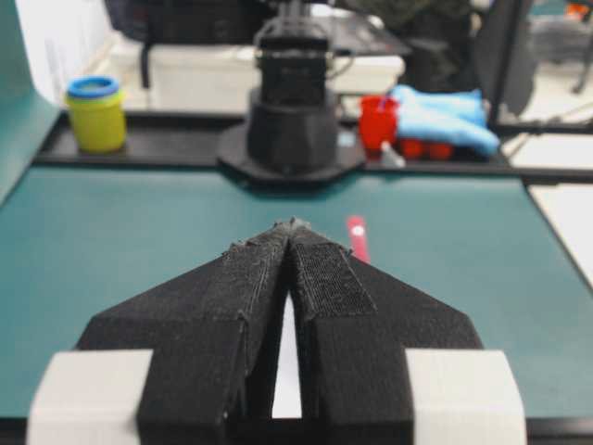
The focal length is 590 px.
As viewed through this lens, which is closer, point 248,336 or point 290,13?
point 248,336

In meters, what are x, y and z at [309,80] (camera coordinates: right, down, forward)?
(0.027, -0.156, 0.667)

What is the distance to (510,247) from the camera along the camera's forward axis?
603 mm

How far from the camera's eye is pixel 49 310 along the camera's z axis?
0.512m

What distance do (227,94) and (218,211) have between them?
72.6 centimetres

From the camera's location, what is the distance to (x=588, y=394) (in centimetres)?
43.6

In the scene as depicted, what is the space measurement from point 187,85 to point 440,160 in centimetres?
71.6

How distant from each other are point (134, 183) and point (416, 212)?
334 mm

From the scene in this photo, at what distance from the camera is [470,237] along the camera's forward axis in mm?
618

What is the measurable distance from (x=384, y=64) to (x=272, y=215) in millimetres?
733

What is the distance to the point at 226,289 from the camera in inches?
2.91

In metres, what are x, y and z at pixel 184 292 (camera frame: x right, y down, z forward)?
(-0.013, 0.009, 0.073)

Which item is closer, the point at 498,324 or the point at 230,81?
the point at 498,324

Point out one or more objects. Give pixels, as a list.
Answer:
- pink handle (357, 236)

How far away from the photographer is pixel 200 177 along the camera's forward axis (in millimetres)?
721

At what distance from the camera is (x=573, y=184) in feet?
2.593

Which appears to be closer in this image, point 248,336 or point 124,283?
point 248,336

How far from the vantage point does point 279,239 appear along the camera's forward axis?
0.103 metres
